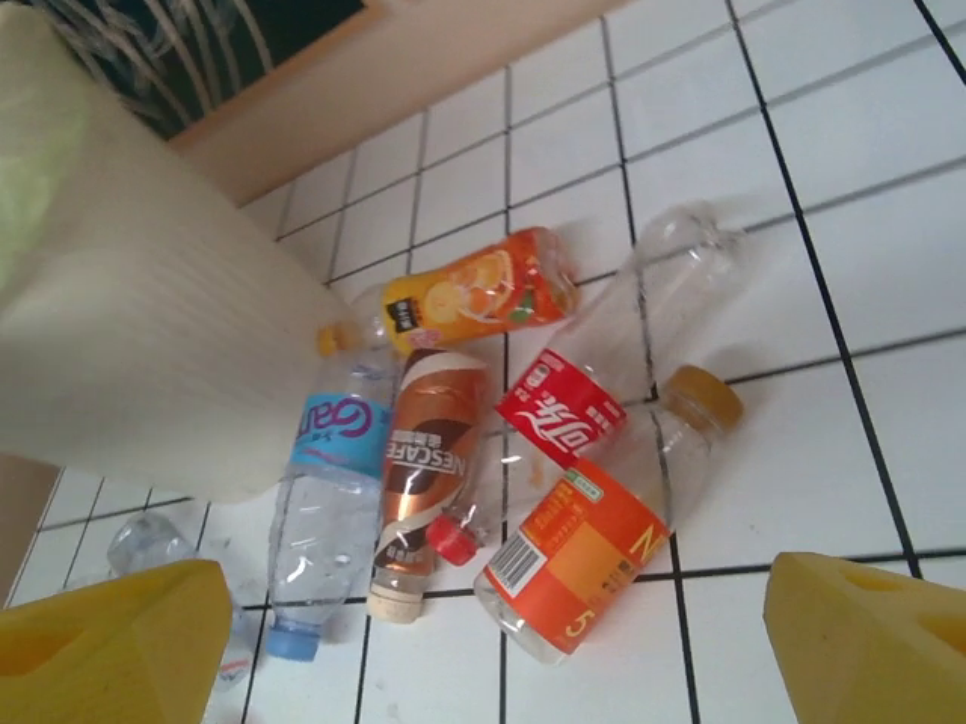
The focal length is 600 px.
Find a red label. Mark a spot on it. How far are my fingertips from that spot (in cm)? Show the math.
Where the fingertips would meet: pixel (495, 588), depth ≈ 9.3 cm
Red label: pixel (559, 408), depth ≈ 31.2 cm
Ahead = object depth - fingertip depth = 31.2 - 9.3 = 21.9 cm
Right of the fingertips ≈ 3.8 cm
Down from the fingertips ≈ -1.4 cm
Distance = √(ahead² + right² + down²) = √(21.9² + 3.8² + (-1.4)²) = 22.3 cm
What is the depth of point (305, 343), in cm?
46.5
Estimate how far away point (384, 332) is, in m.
0.427
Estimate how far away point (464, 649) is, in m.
0.340
